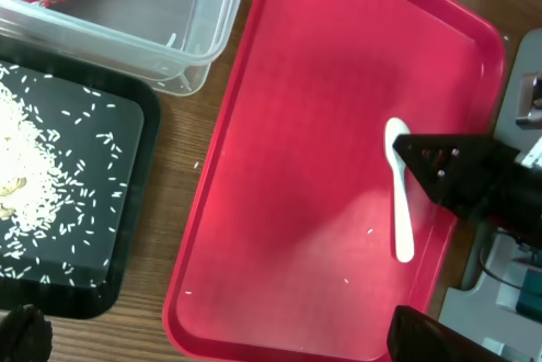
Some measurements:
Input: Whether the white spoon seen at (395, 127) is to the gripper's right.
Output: Yes
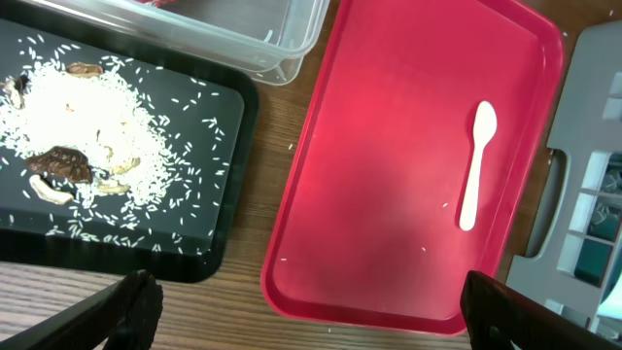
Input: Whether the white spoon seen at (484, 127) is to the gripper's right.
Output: Yes
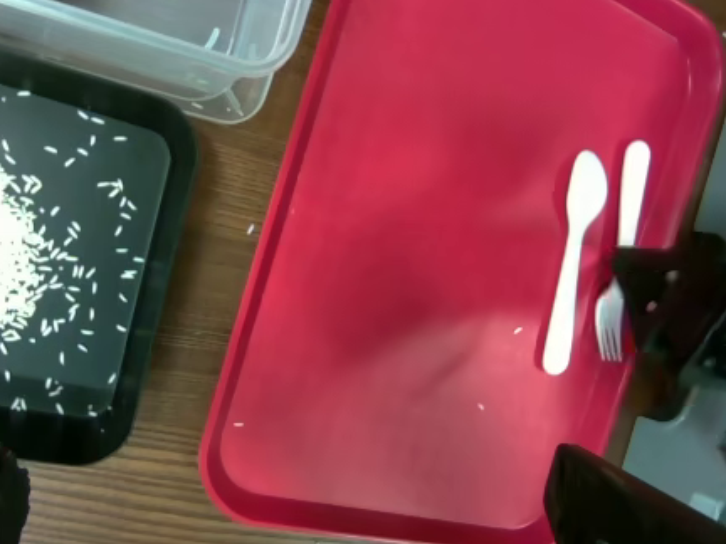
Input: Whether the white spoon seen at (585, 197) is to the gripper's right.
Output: Yes
